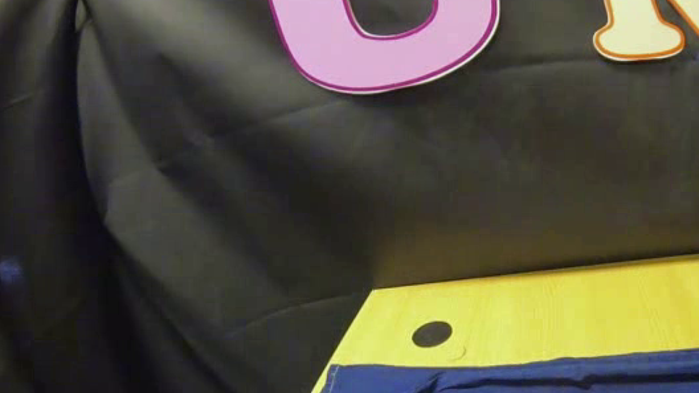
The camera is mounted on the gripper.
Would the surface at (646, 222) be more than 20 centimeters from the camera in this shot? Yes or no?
yes
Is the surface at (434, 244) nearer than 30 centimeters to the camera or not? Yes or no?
no
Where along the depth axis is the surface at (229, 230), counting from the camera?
The surface at (229, 230) is at a depth of 69.0 centimeters.
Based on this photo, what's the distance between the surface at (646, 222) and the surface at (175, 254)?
In the real scene, the surface at (646, 222) and the surface at (175, 254) are separated by 74.5 centimeters, point to point.
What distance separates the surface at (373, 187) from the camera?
The surface at (373, 187) appears at a camera distance of 57.9 centimeters.
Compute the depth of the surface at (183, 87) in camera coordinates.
From where the picture was taken, the surface at (183, 87) is about 59.8 centimeters away.
